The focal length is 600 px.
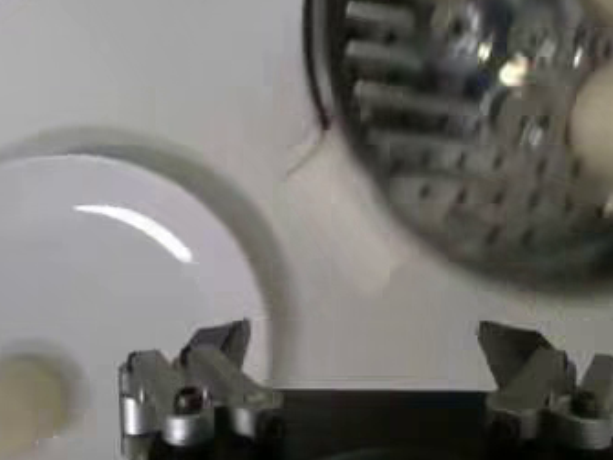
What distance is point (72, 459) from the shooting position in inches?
21.31

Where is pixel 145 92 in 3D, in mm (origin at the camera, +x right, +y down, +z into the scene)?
(-132, -113, 492)

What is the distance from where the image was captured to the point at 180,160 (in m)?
0.504

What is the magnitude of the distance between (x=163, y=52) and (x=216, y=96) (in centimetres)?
5.5

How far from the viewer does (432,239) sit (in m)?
0.381

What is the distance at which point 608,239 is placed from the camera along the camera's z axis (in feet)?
1.230

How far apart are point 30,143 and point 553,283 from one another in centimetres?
41.1

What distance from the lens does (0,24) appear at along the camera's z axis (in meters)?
0.475

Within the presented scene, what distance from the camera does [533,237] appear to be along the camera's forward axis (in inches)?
15.47

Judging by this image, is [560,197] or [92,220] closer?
[560,197]

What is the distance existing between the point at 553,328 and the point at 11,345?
0.479 metres

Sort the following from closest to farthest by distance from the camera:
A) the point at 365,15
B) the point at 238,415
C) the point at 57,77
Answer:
the point at 238,415, the point at 365,15, the point at 57,77

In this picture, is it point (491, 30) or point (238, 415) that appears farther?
point (491, 30)

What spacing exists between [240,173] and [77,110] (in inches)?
5.52

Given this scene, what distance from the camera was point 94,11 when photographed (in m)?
0.478

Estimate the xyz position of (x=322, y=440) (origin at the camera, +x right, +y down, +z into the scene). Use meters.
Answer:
(0.004, 0.051, 0.150)

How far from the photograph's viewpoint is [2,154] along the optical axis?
0.493 meters

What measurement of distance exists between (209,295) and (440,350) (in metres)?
0.215

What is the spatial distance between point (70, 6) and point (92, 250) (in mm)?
197

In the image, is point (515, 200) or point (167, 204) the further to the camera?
point (167, 204)

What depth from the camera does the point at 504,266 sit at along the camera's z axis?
381 mm

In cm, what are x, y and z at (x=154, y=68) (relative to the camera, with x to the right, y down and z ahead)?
(-12.4, -13.2, 48.9)

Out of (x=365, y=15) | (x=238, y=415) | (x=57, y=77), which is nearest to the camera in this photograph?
(x=238, y=415)
